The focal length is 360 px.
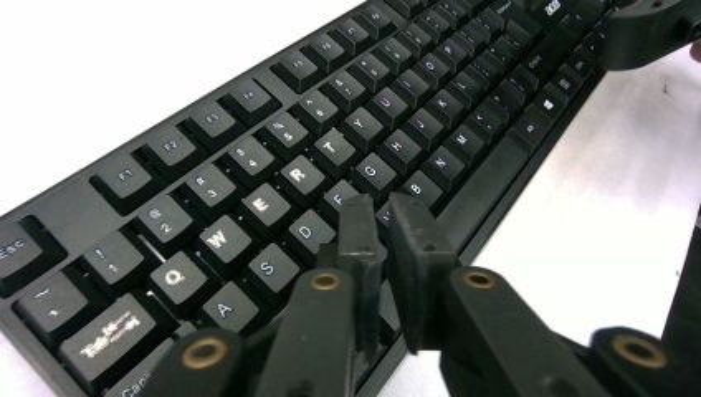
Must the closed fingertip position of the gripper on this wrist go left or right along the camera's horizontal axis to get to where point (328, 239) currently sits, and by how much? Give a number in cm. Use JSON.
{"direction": "left", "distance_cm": 1.8}

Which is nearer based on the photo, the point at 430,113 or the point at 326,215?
the point at 326,215

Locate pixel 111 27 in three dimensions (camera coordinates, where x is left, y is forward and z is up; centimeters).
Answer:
(12.0, 17.8, 8.6)

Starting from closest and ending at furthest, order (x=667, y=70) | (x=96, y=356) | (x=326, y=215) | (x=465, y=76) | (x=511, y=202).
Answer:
1. (x=96, y=356)
2. (x=326, y=215)
3. (x=511, y=202)
4. (x=465, y=76)
5. (x=667, y=70)

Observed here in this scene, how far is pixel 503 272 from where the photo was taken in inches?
6.51

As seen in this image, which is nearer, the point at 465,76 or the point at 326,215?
the point at 326,215

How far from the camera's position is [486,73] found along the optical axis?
0.19 meters

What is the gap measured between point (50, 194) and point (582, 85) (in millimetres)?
267

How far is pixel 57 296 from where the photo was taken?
0.349 ft

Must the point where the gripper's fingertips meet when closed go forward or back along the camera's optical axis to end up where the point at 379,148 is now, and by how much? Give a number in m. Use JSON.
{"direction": "forward", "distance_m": 0.044}

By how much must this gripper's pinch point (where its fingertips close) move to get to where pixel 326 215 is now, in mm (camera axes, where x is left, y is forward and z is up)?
(19, 25, 1)

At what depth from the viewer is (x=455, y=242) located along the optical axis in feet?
0.48

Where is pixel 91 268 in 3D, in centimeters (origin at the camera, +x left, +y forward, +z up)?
(8.1, 11.2, -2.2)

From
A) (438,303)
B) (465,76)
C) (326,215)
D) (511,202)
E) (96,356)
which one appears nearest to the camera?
(438,303)

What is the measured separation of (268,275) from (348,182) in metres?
0.05

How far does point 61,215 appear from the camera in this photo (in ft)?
0.39

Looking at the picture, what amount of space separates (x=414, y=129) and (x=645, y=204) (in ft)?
0.49

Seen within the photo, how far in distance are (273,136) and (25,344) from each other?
0.332ft

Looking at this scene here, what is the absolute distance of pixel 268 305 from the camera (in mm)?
122

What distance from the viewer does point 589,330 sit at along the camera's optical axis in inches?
6.37

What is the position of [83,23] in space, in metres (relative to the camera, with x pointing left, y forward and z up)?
(0.132, 0.176, 0.086)

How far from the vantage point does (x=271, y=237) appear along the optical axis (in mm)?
132

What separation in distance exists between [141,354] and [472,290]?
101 millimetres

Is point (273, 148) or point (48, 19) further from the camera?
point (48, 19)

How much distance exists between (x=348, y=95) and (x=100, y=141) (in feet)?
0.36

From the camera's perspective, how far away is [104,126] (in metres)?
0.15

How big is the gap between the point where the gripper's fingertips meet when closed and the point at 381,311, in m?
0.03
